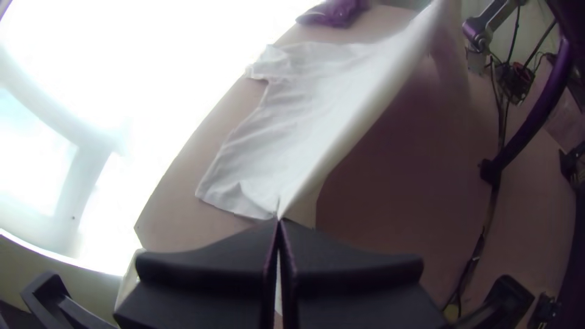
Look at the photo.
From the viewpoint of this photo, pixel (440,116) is 33.4 cm away.
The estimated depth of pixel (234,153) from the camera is 50.1 cm.
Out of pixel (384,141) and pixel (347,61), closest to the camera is pixel (384,141).
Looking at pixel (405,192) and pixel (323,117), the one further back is pixel (323,117).
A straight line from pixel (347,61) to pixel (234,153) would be 37.6 cm long.
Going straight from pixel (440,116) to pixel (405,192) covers 19.6 cm.
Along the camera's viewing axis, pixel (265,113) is 52.0 cm out.
